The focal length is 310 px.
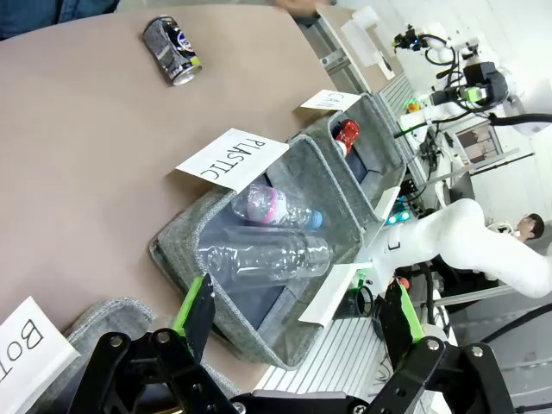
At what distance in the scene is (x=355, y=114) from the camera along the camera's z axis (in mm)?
751

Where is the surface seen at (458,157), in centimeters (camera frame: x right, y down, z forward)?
(149.1, -44.3, 223.5)

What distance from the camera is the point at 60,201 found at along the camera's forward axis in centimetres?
29.2

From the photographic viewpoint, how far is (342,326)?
80.8 cm

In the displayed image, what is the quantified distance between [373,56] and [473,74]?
132.6 cm

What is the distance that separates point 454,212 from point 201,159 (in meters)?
0.590

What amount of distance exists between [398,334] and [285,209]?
0.370 m

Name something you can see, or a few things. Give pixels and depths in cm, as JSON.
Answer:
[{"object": "red can", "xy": [347, 134], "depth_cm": 69.1}, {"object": "black can", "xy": [172, 50], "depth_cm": 40.5}]

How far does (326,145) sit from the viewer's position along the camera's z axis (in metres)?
0.528

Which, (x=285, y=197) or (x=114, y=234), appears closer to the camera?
(x=114, y=234)

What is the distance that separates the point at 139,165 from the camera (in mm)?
375

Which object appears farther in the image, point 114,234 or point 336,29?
point 336,29

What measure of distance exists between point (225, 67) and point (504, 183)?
2.751 meters

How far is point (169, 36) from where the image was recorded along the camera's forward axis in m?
0.404

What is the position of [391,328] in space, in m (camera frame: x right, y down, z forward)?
(0.050, 0.051, 0.124)

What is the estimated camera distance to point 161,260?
356mm

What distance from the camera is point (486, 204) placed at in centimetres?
246.2

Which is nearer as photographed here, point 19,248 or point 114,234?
point 19,248
